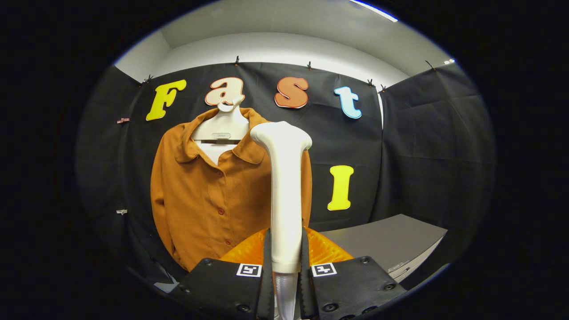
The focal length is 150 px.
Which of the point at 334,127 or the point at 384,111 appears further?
the point at 384,111

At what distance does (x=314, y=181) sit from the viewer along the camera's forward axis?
2.533 ft

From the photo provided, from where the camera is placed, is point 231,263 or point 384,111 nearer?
point 231,263

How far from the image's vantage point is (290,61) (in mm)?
775

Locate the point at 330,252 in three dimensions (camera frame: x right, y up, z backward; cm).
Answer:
(3.1, -7.2, -8.5)

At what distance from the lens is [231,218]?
280 millimetres

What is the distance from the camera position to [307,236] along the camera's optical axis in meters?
0.112

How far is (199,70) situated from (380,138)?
4.538 ft

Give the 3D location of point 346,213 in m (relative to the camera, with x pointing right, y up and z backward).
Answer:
(0.365, -0.342, -0.818)

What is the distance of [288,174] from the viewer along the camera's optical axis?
5.18 inches

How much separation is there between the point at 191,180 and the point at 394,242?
23.58 inches

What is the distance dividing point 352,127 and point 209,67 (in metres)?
1.063

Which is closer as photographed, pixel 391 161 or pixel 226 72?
pixel 226 72

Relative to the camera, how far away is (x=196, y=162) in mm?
280

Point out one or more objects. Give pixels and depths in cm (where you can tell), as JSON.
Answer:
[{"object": "grey table", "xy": [391, 240], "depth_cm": 31.6}, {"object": "white hanger", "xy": [222, 129]}, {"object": "shirt", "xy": [200, 196], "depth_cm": 27.6}, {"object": "steamer", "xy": [284, 196], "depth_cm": 12.4}]

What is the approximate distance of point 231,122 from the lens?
322 mm

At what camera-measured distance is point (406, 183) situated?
2.205 ft

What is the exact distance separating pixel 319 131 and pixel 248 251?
78.8 centimetres
